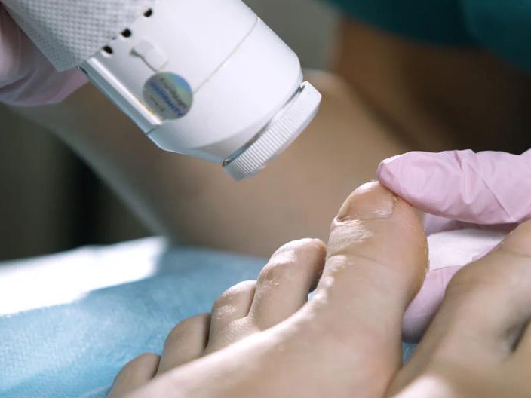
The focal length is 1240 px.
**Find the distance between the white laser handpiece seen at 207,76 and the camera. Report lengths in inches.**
19.0 in

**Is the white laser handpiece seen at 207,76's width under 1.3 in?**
no

